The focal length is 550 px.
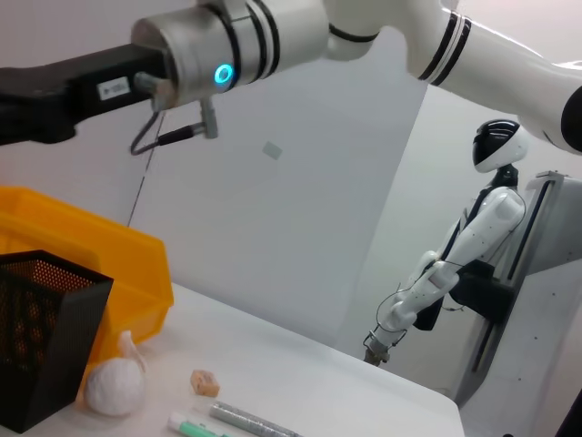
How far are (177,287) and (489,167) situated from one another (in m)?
1.541

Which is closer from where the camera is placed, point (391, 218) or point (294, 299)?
point (294, 299)

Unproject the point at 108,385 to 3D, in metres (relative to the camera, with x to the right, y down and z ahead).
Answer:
(-0.146, 0.136, 0.462)

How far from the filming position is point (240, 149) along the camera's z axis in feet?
3.003

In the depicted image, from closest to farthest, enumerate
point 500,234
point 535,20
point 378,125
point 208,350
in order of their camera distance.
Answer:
point 208,350 < point 378,125 < point 500,234 < point 535,20

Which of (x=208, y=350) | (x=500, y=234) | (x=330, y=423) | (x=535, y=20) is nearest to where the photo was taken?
(x=330, y=423)

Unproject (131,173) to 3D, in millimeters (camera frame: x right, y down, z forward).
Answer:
(-255, -79, 922)

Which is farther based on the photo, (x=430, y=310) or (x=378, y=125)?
(x=430, y=310)

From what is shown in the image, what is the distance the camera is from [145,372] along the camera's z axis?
565 mm

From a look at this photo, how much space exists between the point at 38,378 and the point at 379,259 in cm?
223.0

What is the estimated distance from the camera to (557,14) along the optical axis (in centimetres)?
232.7

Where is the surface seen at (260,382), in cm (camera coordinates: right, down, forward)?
(-2.8, 18.6, 63.8)

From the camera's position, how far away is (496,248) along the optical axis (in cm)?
193.5

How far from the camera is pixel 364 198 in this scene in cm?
87.9

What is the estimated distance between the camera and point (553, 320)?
1972 mm

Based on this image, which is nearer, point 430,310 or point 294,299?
point 294,299

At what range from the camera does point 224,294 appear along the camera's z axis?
0.928 metres

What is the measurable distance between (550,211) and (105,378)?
1.879 metres

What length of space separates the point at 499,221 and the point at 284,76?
4.086ft

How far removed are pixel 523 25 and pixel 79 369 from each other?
2425mm

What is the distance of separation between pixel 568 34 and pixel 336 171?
6.376 ft

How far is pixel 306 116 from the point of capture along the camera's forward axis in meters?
0.892

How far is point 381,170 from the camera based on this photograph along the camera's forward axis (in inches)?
34.32
